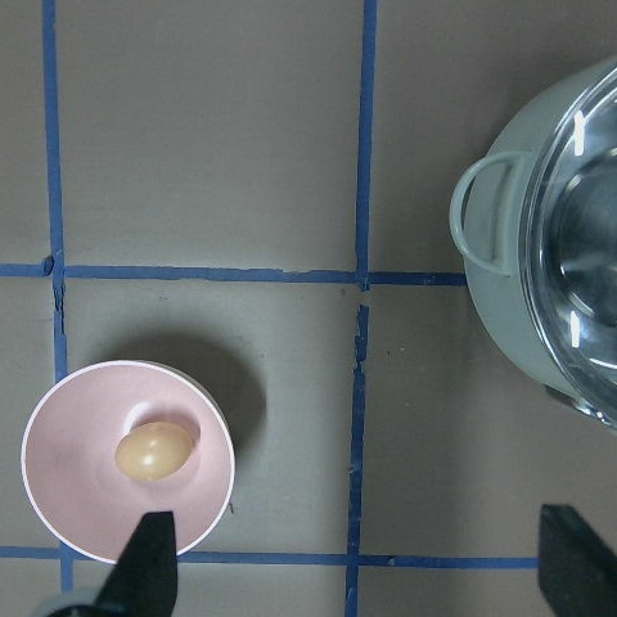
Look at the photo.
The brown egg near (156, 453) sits 0.315 m from the gripper's fingertips.
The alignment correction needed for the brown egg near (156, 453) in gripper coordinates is 0.127 m to the left and 0.081 m down.
